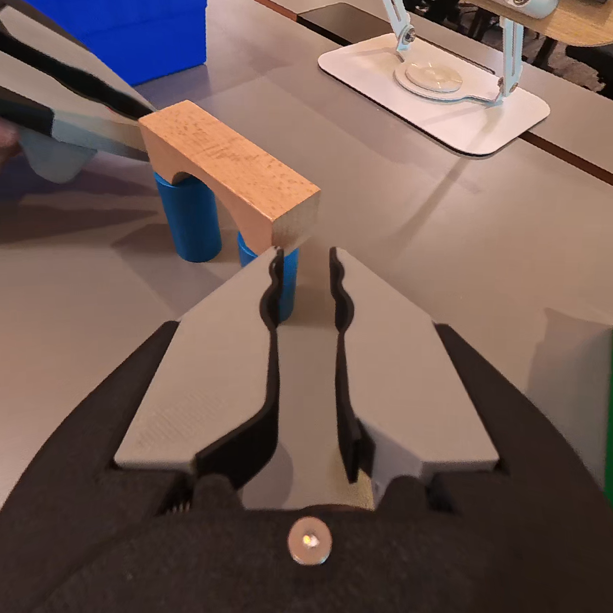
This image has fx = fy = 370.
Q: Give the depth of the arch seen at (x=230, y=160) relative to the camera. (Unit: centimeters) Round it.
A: I'd estimate 16 centimeters.
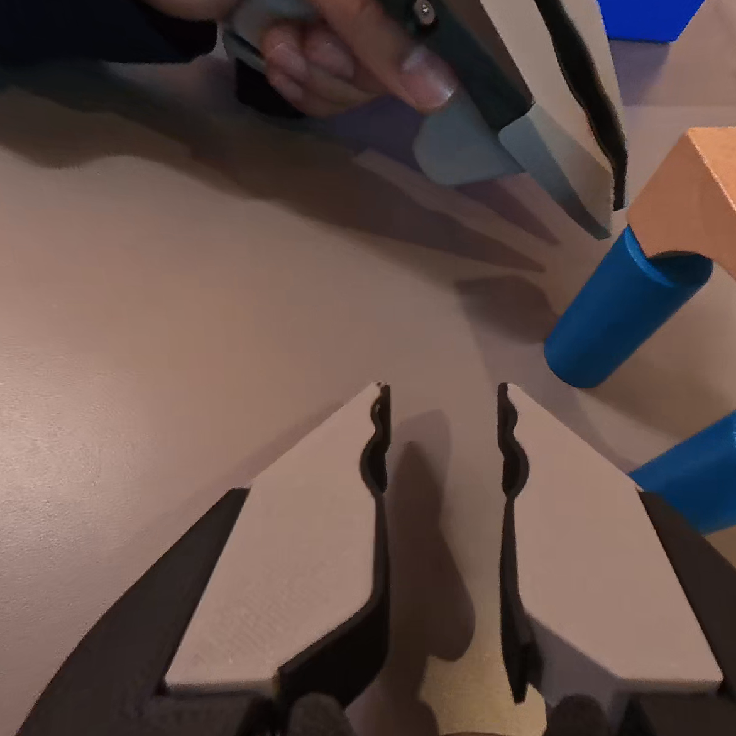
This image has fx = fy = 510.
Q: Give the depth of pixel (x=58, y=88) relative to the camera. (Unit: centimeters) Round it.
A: I'd estimate 23 centimeters.
